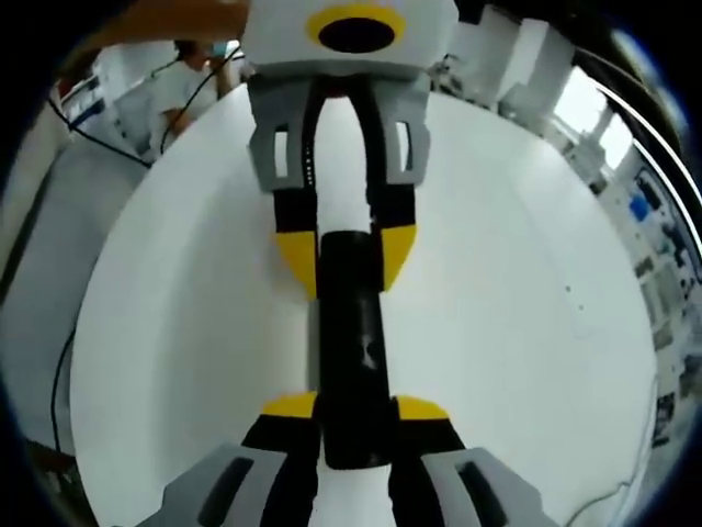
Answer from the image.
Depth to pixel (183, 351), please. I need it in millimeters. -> around 133 millimeters
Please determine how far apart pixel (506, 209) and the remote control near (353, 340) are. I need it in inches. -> around 10.7 inches
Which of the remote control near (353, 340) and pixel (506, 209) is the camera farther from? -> pixel (506, 209)
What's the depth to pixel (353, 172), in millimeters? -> around 239 millimeters
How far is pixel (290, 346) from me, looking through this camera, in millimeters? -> around 148 millimeters
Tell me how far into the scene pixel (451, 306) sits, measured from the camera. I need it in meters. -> around 0.174 meters
